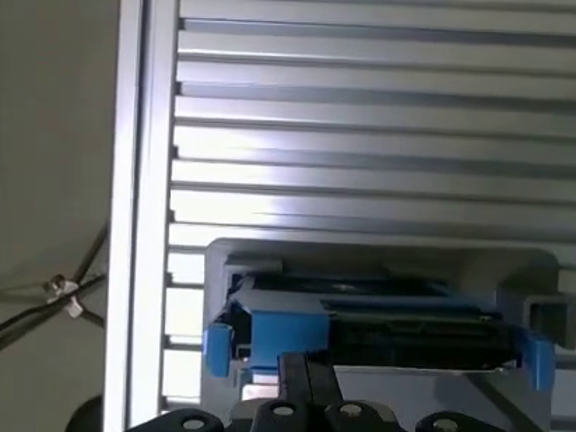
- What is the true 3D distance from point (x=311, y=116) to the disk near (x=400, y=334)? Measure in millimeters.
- It comes to 184 mm.
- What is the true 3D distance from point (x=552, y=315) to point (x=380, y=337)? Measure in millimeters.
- It comes to 173 mm.
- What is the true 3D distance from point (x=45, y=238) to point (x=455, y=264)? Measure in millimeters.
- It comes to 986 mm.
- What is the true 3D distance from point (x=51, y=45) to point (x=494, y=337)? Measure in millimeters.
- It comes to 1150 mm.
